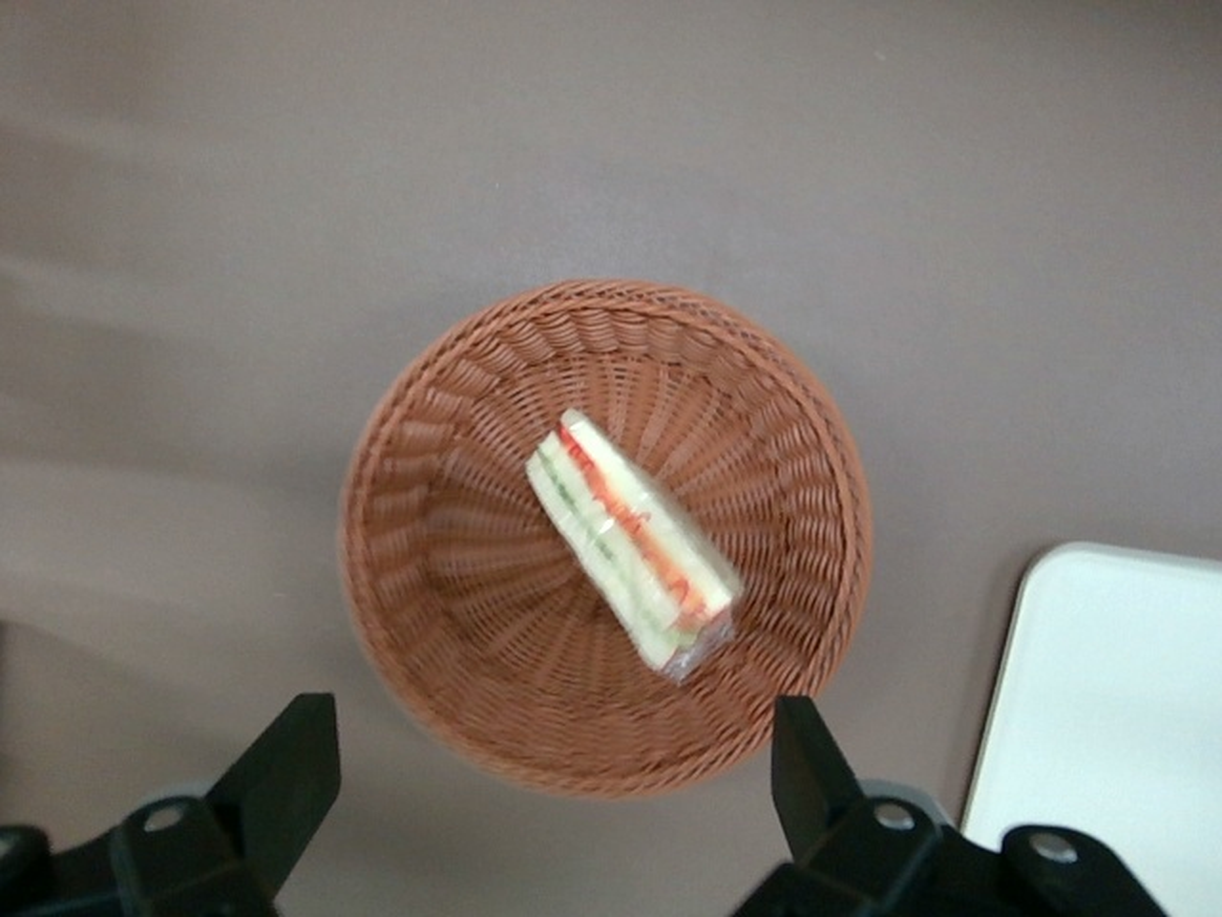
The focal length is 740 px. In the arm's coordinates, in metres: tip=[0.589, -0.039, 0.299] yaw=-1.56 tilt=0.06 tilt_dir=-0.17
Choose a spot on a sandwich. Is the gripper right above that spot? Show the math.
Sandwich: pixel (629, 541)
Going straight down, the gripper lands at: (585, 526)
Offset right in the image ≈ 0.021 m
Offset up in the image ≈ -0.004 m
Image right, in the arm's axes = (cos(yaw), sin(yaw)) = (cos(-1.56), sin(-1.56)) = (0.011, -1.000)
Image up, in the arm's axes = (-sin(yaw), cos(yaw)) = (1.000, 0.011)
Move = offset right * image right + offset up * image up = 0.021 * (0.011, -1.000) + (-0.004) * (1.000, 0.011) = (-0.004, -0.021) m
Goal = tip + move = (0.589, -0.039) + (-0.004, -0.021) = (0.585, -0.060) m
Length of the move = sqrt((-0.004)^2 + (-0.021)^2) = 0.021 m
Lined up (within 0.02 m)? 0.021 >= 0.02, so no
